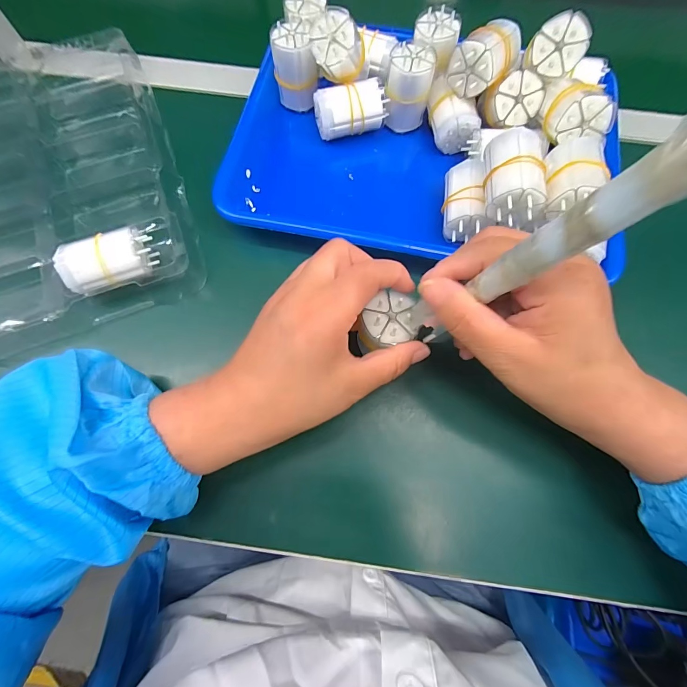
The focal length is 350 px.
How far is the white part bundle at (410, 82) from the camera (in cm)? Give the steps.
Edges: (414, 43), (396, 133)
Physical size ≈ 8.2 cm
Size in pixels = sqrt((414 - 396)^2 + (133 - 43)^2) = 92 px
Distance = focal length * physical size / size in pixels = 350 * 8.2 / 92 = 31.2 cm
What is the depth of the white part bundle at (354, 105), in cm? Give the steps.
Edges: (314, 116), (385, 100)
Physical size ≈ 6.6 cm
Size in pixels = sqrt((385 - 314)^2 + (116 - 100)^2) = 73 px
Distance = focal length * physical size / size in pixels = 350 * 6.6 / 73 = 31.6 cm
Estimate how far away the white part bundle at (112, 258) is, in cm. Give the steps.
Edges: (61, 280), (159, 253)
Physical size ≈ 7.9 cm
Size in pixels = sqrt((159 - 61)^2 + (280 - 253)^2) = 102 px
Distance = focal length * physical size / size in pixels = 350 * 7.9 / 102 = 27.1 cm
